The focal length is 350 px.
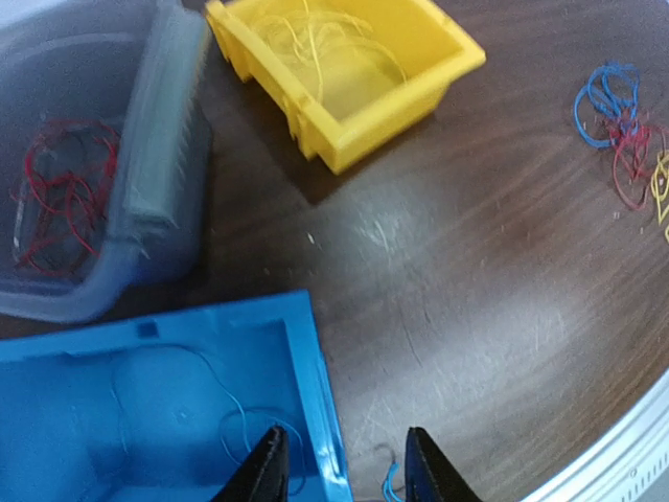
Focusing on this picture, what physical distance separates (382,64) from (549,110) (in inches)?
6.56

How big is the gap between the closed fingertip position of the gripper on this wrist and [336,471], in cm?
11.8

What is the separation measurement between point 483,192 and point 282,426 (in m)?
0.237

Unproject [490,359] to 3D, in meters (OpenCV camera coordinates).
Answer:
(0.115, 0.076, 0.252)

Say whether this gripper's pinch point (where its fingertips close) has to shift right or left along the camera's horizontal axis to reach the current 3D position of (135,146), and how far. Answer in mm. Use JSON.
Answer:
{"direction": "left", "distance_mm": 81}

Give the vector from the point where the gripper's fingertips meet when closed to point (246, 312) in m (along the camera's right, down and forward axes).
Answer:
(-0.053, -0.026, 0.090)

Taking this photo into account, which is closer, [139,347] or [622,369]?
[139,347]

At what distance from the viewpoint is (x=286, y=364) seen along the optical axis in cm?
24.0

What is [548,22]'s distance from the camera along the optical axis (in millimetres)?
292

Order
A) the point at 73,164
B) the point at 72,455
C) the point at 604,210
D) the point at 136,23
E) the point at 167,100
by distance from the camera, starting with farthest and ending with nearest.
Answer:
the point at 604,210
the point at 73,164
the point at 72,455
the point at 136,23
the point at 167,100

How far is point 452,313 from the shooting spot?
25.3 centimetres

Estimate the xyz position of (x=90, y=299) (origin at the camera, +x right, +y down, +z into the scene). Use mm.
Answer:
(-100, 15, 114)

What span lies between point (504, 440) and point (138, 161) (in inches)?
12.25

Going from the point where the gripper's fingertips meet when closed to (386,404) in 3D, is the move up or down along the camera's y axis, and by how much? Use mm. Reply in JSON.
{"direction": "down", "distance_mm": 52}

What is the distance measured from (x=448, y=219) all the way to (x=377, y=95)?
0.115m

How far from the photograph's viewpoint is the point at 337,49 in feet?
0.872

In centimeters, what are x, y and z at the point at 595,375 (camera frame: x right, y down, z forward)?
(23.2, 10.6, 25.6)

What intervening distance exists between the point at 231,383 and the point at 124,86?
232 millimetres

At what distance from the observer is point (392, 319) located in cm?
25.0

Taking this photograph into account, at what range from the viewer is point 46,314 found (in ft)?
0.363

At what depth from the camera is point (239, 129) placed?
0.257 meters

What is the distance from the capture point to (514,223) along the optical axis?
0.263m

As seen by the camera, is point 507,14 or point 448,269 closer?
point 448,269

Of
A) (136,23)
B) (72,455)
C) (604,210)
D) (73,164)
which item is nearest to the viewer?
(136,23)

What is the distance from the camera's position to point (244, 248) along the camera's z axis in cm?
24.9

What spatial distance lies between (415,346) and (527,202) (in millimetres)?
152
